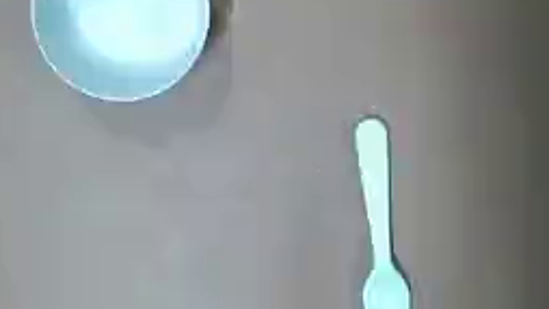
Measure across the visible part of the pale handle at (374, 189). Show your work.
Real size ≈ 10.4 cm
Edge pixels: (370, 117), (380, 262)
Apparent size = sqrt((380 - 370)^2 + (262 - 117)^2) = 145 px
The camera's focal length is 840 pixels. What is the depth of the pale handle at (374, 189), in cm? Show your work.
Depth = focal length * real size / apparent size = 840 * 10.4 / 145 = 60.2 cm
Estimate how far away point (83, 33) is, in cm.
59.1
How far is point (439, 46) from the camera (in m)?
0.587
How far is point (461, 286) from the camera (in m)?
0.603
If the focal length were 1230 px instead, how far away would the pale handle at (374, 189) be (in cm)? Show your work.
Depth = focal length * real size / apparent size = 1230 * 10.4 / 145 = 88.2 cm
